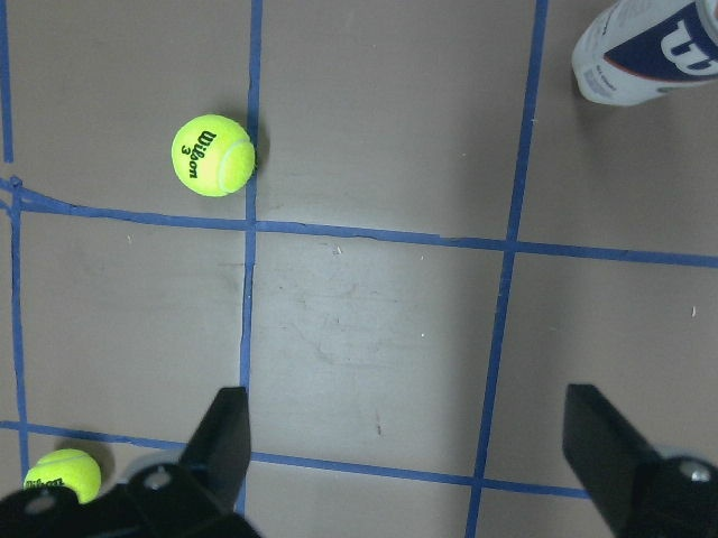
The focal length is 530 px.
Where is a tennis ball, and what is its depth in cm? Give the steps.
Location: (213, 150)
Opposite edges: (172, 155), (254, 155)
Size in pixels = 254 - 172 = 82 px
Physical size: about 6.5 cm
Depth = focal length * physical size / size in pixels = 530 * 6.5 / 82 = 42.0 cm
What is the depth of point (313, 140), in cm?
46.4
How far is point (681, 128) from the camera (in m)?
0.435
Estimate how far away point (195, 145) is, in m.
0.412
